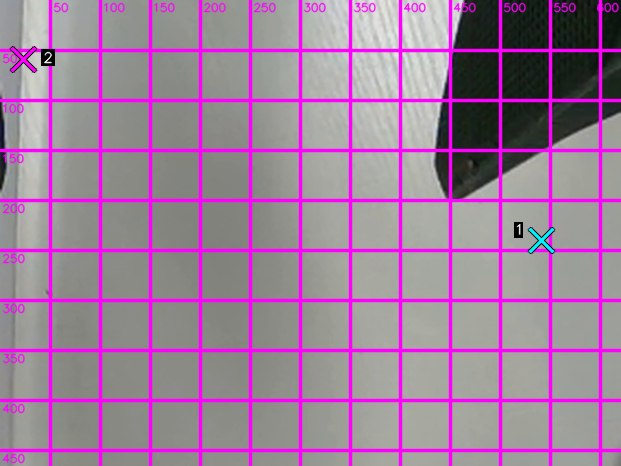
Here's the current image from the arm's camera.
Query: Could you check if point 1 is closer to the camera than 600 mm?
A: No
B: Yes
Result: B
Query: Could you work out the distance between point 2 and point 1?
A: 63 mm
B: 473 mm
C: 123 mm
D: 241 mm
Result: D
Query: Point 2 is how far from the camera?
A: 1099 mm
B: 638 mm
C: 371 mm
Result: C
